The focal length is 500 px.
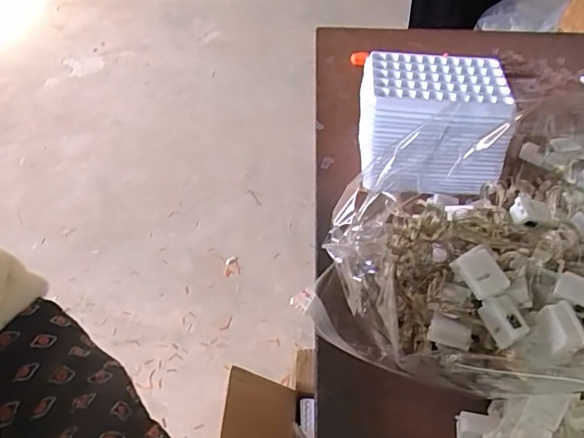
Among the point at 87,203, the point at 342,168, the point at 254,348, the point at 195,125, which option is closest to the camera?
the point at 342,168

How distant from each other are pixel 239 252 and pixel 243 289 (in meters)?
0.123

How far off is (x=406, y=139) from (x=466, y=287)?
6.54 inches

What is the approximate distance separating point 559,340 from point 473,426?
0.264 feet

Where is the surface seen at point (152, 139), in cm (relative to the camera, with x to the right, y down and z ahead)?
(-48.7, -27.7, 175.9)

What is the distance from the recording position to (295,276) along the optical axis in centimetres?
136.1

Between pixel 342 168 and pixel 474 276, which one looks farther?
pixel 342 168

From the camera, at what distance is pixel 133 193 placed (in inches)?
59.35

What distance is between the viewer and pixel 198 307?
124.7 centimetres

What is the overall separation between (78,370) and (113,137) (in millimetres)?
1596

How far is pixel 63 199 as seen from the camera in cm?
156.2

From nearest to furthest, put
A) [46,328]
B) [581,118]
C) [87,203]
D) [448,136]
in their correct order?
[46,328]
[448,136]
[581,118]
[87,203]

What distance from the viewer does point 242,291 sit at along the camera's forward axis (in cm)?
131.0

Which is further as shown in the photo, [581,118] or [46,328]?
[581,118]

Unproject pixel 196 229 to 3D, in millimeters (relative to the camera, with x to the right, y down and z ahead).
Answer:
(-277, 30, 1460)

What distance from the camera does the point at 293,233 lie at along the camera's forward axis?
1.469 meters

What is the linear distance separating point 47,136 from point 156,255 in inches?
28.10

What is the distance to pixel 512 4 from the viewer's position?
1.707 meters

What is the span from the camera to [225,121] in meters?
1.824

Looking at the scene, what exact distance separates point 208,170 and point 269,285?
51.5 cm

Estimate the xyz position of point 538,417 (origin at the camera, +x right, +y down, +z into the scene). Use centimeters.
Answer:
(14.4, 11.6, 29.2)

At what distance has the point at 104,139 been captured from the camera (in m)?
1.759

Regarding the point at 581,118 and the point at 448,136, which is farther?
the point at 581,118
